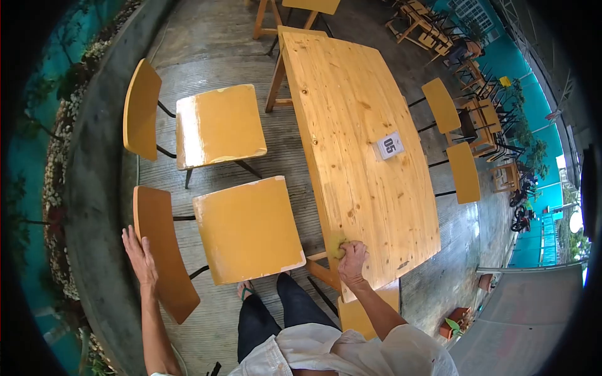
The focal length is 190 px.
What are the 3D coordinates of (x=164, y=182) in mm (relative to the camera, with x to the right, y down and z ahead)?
(-943, -65, 1077)

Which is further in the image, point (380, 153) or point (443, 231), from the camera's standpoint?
point (443, 231)

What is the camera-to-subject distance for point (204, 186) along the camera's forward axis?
117.0cm

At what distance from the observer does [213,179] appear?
1197mm

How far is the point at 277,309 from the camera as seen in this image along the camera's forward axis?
1.175 meters

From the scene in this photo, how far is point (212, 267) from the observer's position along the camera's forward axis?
2.390ft

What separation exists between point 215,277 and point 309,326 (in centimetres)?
44.9

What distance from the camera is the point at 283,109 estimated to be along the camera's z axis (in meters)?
1.431

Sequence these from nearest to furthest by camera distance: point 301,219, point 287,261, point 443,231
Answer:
point 287,261 → point 301,219 → point 443,231

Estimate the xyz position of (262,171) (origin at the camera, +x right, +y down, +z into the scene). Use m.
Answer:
(-0.265, -0.139, 1.280)

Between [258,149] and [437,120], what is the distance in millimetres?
1223

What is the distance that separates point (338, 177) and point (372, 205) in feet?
0.532

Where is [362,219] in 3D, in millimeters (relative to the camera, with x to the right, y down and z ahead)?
(206, 93, 635)

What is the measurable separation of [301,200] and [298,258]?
587mm

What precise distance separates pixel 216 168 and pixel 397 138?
1.116m

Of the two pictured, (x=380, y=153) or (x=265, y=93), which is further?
(x=265, y=93)

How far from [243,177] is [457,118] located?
1518mm

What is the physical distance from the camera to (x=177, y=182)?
1.120 m

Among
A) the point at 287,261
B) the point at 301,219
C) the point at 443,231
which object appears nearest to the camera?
the point at 287,261

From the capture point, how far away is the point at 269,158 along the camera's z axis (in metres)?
1.342

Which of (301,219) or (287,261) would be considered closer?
(287,261)

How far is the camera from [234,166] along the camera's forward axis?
1239mm

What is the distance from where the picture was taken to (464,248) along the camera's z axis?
6.604 feet
